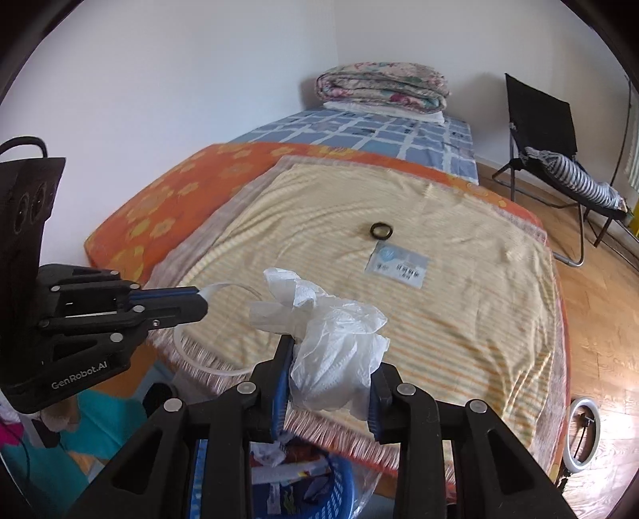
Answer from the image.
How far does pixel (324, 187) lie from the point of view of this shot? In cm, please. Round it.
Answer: 46
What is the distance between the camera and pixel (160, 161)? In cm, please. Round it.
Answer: 69
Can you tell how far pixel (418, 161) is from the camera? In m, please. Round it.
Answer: 0.64
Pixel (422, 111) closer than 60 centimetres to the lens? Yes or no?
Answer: no
